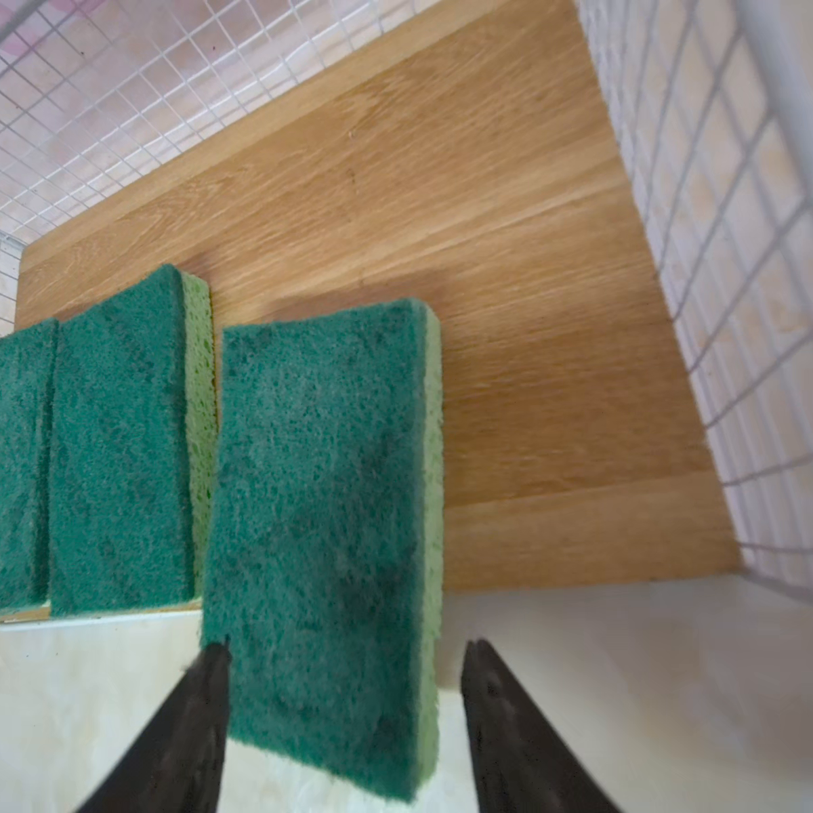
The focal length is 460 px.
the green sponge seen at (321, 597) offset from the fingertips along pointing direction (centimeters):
3
